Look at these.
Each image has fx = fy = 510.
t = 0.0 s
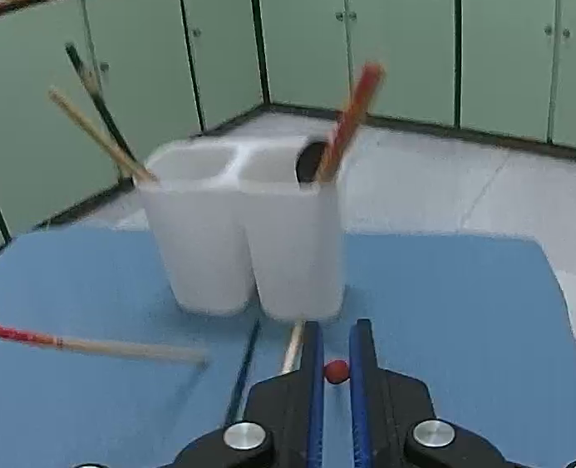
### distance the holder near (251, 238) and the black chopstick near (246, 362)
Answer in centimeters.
9.0 cm

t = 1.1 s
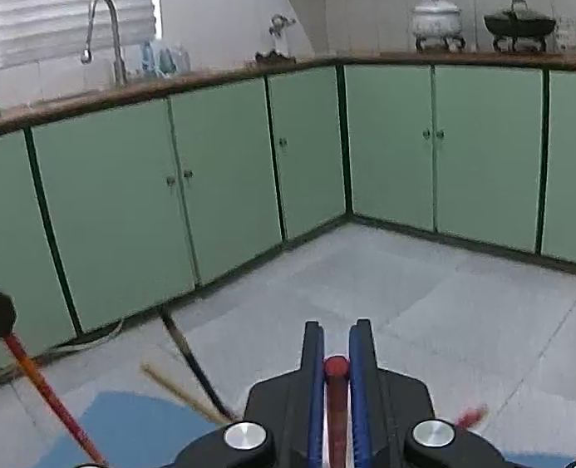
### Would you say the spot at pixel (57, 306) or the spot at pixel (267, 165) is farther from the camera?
The spot at pixel (267, 165)

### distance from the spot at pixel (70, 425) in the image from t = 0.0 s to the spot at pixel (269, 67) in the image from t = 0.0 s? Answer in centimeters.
212.0 cm

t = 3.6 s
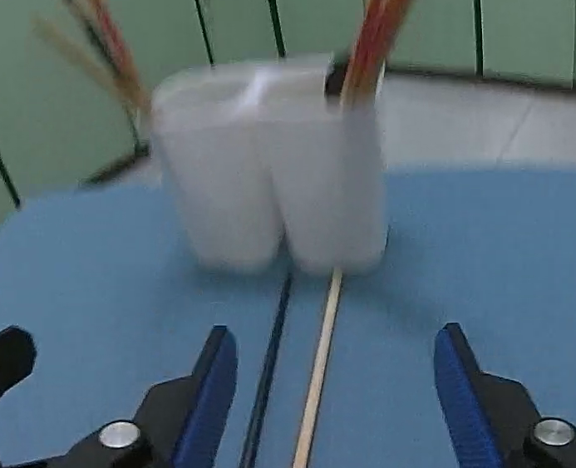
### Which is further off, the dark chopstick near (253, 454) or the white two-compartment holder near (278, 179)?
The white two-compartment holder

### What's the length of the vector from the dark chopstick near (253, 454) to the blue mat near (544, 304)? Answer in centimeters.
18.5 cm

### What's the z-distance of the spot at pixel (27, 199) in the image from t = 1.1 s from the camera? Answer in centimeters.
135.4 cm

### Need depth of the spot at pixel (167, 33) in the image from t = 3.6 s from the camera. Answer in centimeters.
169.0 cm

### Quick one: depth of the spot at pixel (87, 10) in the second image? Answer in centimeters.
181.9 cm

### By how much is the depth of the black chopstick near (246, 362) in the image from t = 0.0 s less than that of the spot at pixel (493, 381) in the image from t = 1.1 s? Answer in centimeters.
87.5 cm

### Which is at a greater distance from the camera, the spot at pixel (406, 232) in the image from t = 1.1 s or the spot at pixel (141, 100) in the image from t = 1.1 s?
The spot at pixel (406, 232) in the image from t = 1.1 s

